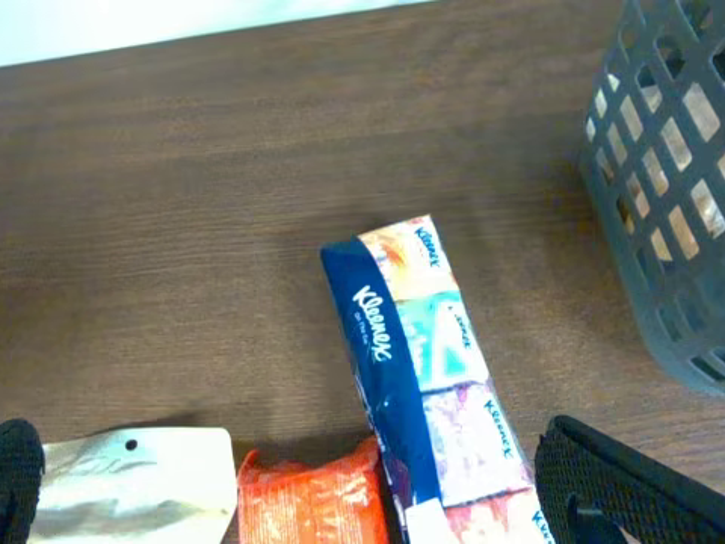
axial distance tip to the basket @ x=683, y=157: 17 cm.
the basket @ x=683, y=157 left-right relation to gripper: Right.
